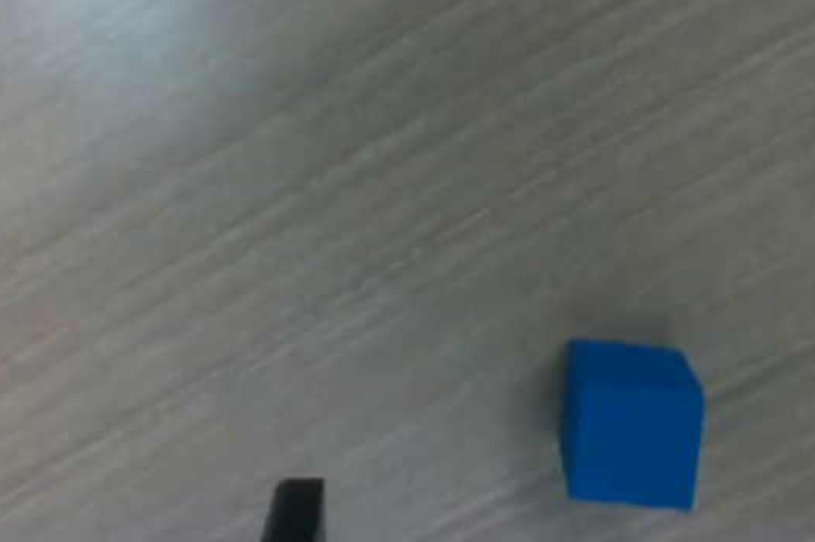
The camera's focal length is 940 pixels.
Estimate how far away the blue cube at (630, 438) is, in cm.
20.4
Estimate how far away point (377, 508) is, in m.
0.226
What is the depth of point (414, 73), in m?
0.208
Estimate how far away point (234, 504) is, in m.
0.227
